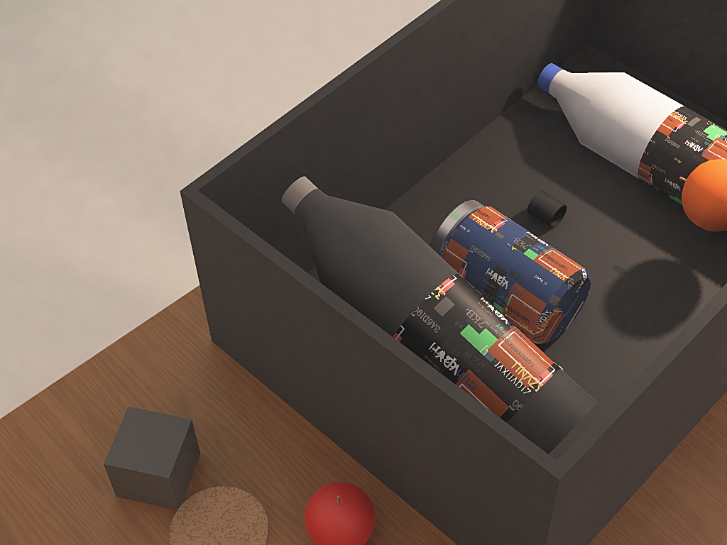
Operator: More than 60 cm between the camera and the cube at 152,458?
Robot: Yes
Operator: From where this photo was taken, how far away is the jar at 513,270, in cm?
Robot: 113.6 cm
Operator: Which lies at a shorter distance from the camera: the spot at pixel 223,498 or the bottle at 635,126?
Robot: The spot at pixel 223,498
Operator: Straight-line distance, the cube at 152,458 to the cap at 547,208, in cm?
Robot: 47.9 cm
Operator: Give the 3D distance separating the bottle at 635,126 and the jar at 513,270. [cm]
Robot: 23.3 cm
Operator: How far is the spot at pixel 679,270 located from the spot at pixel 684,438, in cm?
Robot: 19.5 cm
